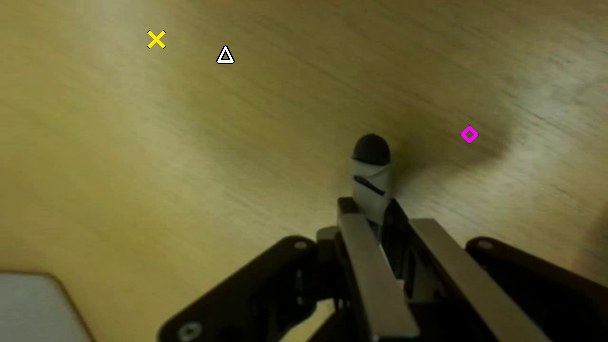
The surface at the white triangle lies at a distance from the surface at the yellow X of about 41 mm.
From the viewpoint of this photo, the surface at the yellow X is 188 mm away.
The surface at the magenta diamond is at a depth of 161 mm.
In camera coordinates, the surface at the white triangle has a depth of 180 mm.
